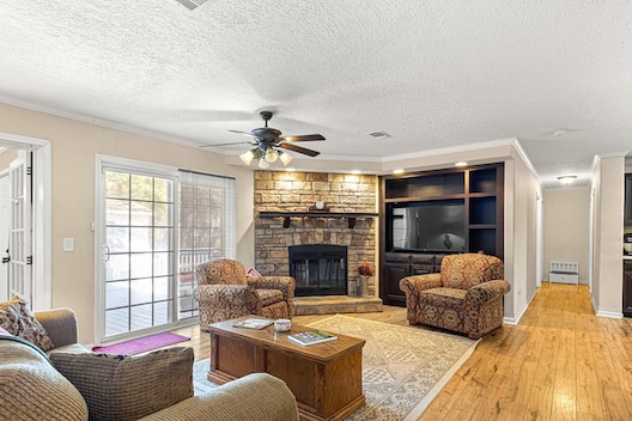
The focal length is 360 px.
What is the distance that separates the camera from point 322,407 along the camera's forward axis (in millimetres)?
2271

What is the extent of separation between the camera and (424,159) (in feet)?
18.3

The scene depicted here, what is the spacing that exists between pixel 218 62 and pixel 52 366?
2.20 m

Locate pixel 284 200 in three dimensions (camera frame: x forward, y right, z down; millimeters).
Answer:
(5954, -535, -163)

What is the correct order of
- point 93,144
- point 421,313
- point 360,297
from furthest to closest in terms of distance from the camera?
point 360,297
point 421,313
point 93,144

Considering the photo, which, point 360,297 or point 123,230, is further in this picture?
point 360,297

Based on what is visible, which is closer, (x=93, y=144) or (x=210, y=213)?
(x=93, y=144)

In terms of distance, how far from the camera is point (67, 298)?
11.7 feet

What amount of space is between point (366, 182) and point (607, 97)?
3.57m

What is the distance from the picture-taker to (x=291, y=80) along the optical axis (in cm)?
292

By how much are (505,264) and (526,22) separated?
3.75 meters

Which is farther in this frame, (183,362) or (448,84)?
(448,84)

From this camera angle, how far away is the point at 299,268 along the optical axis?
19.9 ft

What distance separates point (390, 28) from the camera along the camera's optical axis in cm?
217

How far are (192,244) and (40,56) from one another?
115 inches

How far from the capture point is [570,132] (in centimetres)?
434

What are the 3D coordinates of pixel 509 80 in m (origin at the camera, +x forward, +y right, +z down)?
(2.92, 1.53, -1.02)

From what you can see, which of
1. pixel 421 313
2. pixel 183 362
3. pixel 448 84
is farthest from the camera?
pixel 421 313

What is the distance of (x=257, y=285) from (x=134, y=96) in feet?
8.53

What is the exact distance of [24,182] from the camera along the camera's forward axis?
11.8 ft

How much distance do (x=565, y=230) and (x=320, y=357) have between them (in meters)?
9.03

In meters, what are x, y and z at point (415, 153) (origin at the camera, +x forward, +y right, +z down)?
(5.62, 1.54, -0.87)

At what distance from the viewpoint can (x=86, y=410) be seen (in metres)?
0.91
